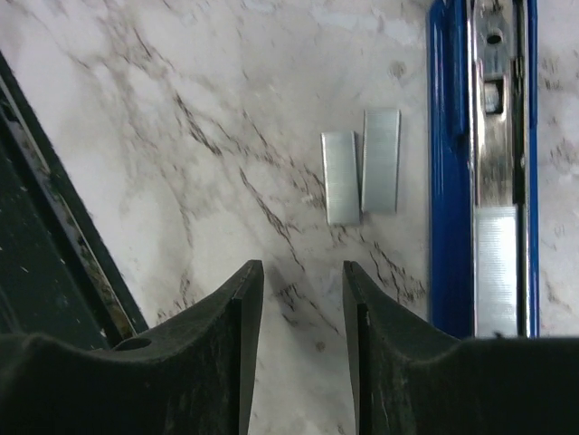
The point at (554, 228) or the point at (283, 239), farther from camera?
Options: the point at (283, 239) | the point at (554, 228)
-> the point at (283, 239)
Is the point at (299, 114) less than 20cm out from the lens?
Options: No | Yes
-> Yes
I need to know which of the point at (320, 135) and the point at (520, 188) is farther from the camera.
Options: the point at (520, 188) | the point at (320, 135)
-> the point at (320, 135)
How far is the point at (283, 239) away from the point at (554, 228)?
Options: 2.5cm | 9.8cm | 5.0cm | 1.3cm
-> 9.8cm
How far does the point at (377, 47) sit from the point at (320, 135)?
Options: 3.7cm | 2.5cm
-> 3.7cm
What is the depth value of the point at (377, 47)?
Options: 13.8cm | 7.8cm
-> 13.8cm
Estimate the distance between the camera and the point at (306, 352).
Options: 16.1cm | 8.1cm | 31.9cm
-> 16.1cm
